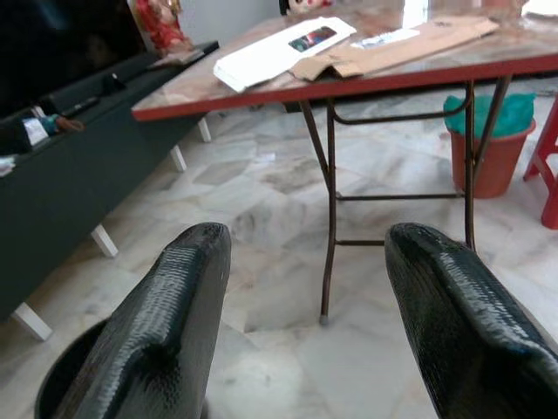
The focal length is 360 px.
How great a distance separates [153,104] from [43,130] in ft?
2.409

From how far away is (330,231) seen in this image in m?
1.015

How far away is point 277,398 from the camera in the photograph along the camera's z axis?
0.838m

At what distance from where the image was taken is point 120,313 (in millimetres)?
61

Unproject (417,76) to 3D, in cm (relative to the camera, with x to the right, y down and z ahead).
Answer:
(16.7, -16.1, 43.9)

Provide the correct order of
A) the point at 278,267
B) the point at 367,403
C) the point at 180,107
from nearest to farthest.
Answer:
the point at 180,107 < the point at 367,403 < the point at 278,267

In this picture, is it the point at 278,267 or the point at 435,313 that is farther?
the point at 278,267

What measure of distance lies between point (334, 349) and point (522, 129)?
0.908 m

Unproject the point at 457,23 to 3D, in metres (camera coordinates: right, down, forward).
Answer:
(0.260, -0.273, 0.527)

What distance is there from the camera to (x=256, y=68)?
0.532 meters

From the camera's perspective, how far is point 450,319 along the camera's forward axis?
2.52 inches

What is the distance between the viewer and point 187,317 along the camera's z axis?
2.36 inches

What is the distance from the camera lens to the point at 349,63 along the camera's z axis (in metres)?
0.469

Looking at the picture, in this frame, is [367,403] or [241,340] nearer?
[367,403]

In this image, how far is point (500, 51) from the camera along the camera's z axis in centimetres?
43.0

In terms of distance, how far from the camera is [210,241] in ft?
0.264

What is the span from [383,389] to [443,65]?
2.305 ft

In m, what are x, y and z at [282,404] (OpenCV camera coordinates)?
(0.002, 0.462, 0.826)

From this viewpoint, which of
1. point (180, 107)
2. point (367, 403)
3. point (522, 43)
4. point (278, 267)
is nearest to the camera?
point (522, 43)

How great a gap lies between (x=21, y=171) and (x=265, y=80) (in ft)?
2.681

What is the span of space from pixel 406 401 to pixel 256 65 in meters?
0.759

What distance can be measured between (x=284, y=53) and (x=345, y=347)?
0.705 metres

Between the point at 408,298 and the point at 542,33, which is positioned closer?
the point at 408,298
